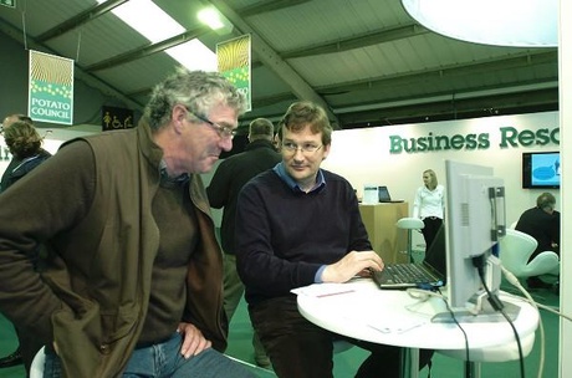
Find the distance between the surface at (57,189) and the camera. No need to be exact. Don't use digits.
One hundred sixty centimetres.

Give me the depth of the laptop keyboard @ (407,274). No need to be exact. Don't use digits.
Two hundred nine centimetres.

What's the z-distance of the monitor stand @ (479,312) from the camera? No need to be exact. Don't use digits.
One hundred seventy centimetres.

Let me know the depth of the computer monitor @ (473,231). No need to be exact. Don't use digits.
One hundred sixty-one centimetres.

